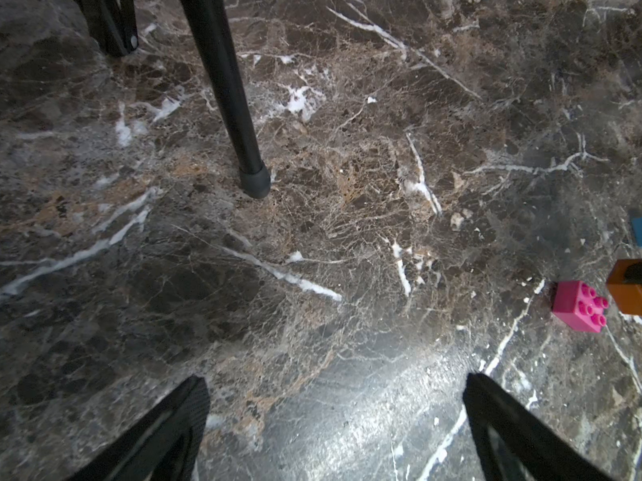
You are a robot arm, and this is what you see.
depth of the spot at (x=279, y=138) 19.8 centimetres.
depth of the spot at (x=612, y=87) 34.4 centimetres.
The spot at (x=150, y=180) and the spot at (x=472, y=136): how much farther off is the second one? 8.4 centimetres.
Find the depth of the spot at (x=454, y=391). 20.1 centimetres.
